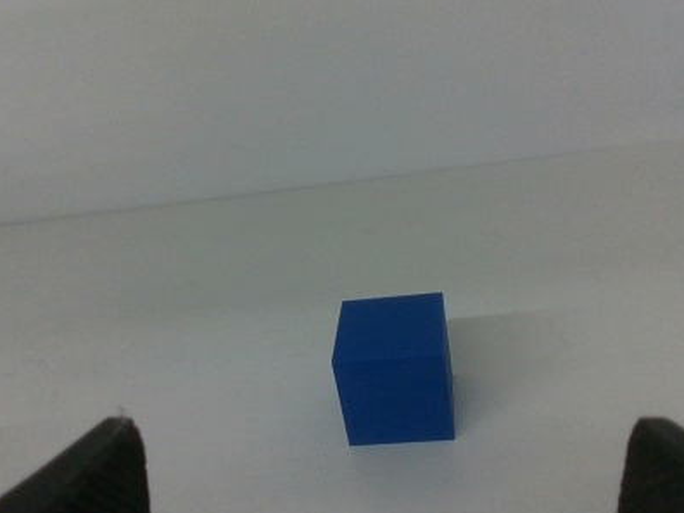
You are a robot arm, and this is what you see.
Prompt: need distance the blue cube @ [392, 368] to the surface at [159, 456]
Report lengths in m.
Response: Looks like 0.132 meters.

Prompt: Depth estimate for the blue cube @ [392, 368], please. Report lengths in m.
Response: 0.335 meters, roughly.

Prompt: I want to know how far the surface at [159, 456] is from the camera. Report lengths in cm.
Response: The surface at [159, 456] sits about 38.5 centimeters away.

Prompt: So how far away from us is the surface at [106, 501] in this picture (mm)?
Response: Estimated at 100 millimeters.

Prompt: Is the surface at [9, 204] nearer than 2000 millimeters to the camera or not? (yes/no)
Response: Yes

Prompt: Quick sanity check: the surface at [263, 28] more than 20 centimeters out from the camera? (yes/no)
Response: Yes

